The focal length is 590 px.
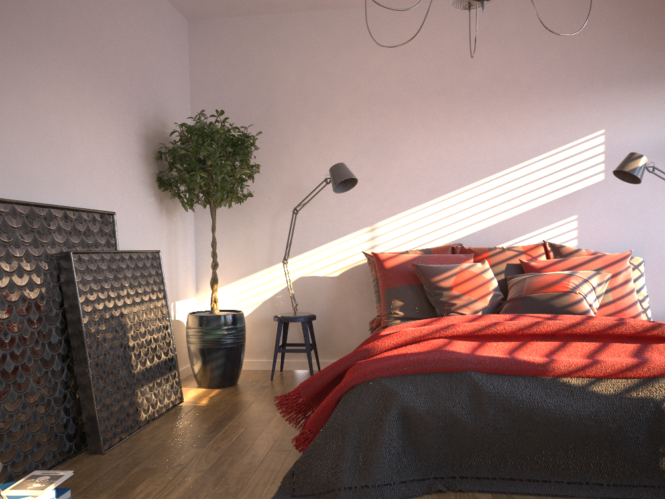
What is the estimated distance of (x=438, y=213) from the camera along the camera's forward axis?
470 cm

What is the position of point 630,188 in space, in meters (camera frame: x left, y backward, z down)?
(-2.26, -4.50, -0.46)

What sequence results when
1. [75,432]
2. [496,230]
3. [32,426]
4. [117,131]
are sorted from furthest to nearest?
[496,230] > [117,131] > [75,432] > [32,426]

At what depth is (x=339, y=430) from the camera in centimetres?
240

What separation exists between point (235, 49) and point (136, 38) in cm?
105

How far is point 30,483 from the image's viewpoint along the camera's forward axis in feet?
7.45

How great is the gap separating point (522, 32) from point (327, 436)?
142 inches

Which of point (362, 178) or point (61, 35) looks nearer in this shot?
point (61, 35)

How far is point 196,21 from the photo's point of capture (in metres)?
4.96

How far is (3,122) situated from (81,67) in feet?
2.63

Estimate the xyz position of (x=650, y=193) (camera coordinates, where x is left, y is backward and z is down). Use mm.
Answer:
(-2410, -4477, -422)

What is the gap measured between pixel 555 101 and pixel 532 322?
2521 mm

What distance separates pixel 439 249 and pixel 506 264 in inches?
20.0

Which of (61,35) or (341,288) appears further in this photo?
(341,288)

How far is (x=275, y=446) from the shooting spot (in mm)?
2945

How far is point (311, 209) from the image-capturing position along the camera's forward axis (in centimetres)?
484

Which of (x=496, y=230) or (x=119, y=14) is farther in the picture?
(x=496, y=230)

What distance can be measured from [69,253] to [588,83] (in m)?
3.85

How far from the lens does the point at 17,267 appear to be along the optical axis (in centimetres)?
260

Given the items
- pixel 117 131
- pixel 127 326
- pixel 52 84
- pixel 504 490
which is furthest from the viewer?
pixel 117 131

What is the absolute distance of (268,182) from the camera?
4886 mm

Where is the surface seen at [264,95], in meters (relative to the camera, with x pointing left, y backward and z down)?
(0.56, -4.89, -1.26)

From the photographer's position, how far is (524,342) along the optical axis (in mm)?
2697
